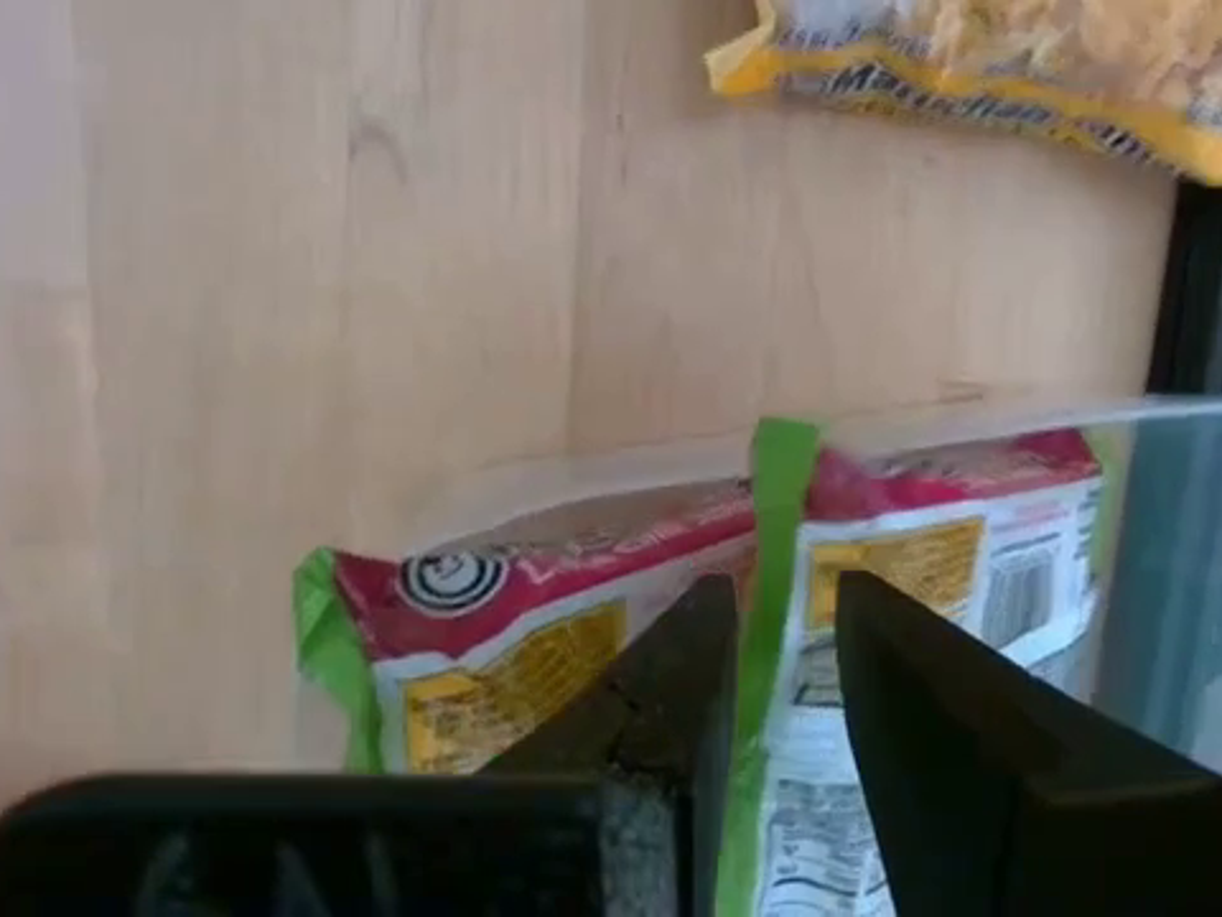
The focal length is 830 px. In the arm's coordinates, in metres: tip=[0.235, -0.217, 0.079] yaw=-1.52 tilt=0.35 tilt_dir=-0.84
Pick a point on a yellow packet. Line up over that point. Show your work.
Yellow packet: pixel (1141, 80)
Where the gripper would land: (768, 596)
Offset right in the picture ≈ 0.101 m
Offset up in the picture ≈ 0.090 m
Picture right, in the arm's axes = (cos(yaw), sin(yaw)) = (cos(-1.52), sin(-1.52)) = (0.051, -0.999)
Picture up, in the arm's axes = (-sin(yaw), cos(yaw)) = (0.999, 0.051)
Move = offset right · picture right + offset up · picture up = 0.101 · (0.051, -0.999) + 0.090 · (0.999, 0.051) = (0.095, -0.096) m
Goal = tip + move = (0.235, -0.217) + (0.095, -0.096) = (0.330, -0.313) m
Distance to move = √(0.095² + (-0.096)²) = 0.135 m
Already lined up (within 0.02 m)? 0.135 ≥ 0.02, so no
